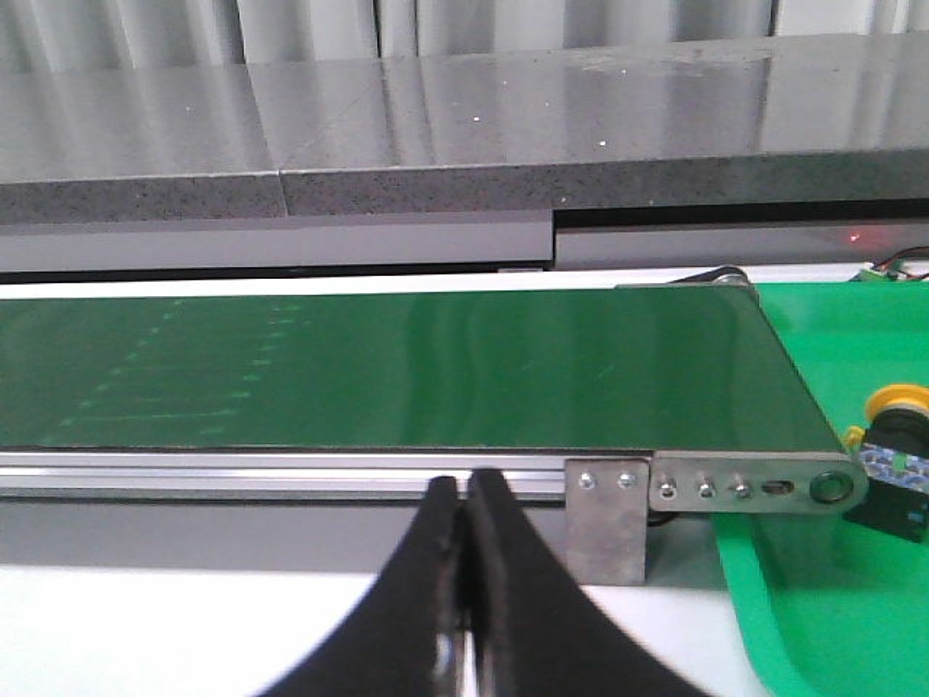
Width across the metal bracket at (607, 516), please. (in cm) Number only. 3.3
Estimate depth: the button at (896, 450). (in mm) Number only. 332
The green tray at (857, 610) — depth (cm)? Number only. 28.8
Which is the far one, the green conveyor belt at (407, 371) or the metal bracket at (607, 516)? green conveyor belt
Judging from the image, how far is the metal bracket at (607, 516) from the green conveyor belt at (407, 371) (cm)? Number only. 12.0
